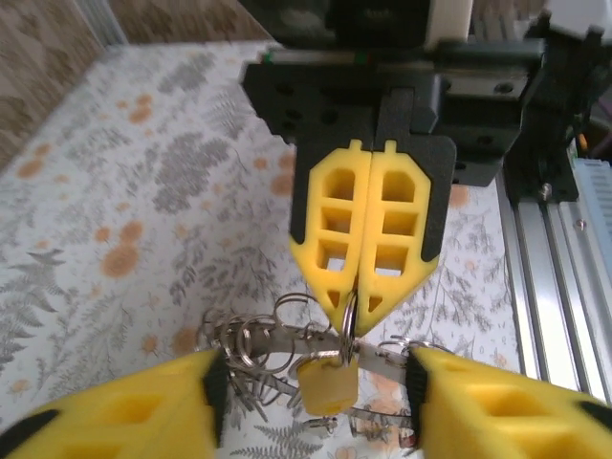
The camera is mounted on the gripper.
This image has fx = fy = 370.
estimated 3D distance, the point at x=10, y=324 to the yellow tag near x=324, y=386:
44.3 cm
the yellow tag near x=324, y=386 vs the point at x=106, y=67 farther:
the point at x=106, y=67
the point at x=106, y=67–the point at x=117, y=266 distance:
47.8 cm
